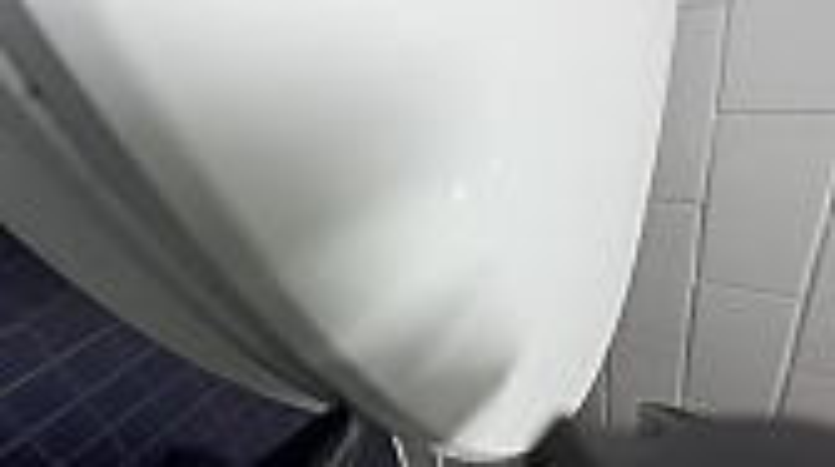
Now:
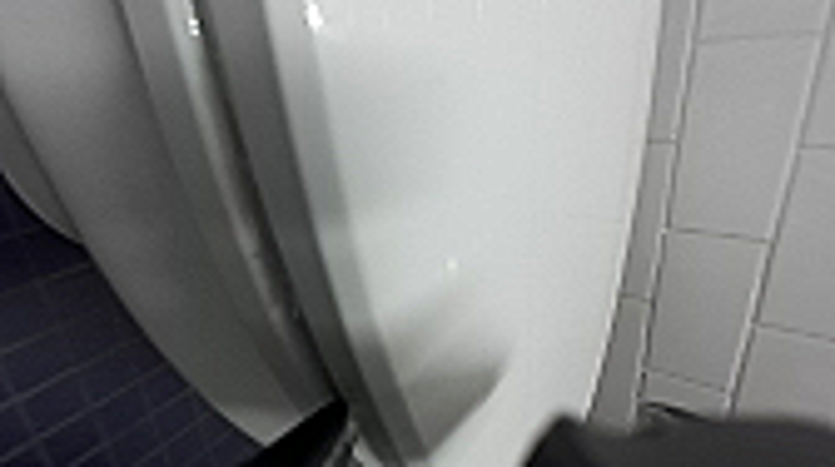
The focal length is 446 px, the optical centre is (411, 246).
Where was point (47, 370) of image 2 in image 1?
[101, 363]
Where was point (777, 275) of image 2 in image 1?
out of view
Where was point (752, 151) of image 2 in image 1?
out of view
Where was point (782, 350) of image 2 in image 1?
out of view
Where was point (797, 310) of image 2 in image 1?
out of view
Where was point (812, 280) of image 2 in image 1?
out of view
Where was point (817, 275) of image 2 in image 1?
out of view
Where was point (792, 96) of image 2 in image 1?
out of view
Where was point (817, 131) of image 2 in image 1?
out of view
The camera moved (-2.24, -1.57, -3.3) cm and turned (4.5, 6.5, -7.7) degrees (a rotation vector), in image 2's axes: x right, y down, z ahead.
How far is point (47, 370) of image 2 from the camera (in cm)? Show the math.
Same point in image 1: (101, 363)
Lens distortion: small
With the camera's turn undone = (101, 363) rotated by (-4.5, -6.5, 7.7) degrees = (-6, 363)
Shift in x = -6 - 47 = -53 px
Pixels from centre = -6 - 411 = -417 px
Depth = (focal length * move right - pixels from centre * move ahead) / shift = (446 * (-2.24) - (-417) * (-3.3)) / (-53) = (-999.04 - 1376.1) / (-53) = -2375.14 / (-53) = 44.8 cm
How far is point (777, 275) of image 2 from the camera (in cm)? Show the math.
Same point in image 1: out of view, so can't triangulate
Depth ~ 37.0 cm
